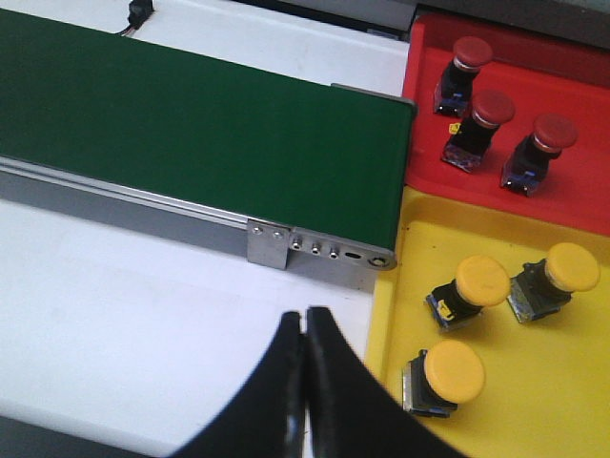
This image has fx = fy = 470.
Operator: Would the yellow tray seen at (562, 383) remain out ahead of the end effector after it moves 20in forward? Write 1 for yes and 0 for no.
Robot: 0
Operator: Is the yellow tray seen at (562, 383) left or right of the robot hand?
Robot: right
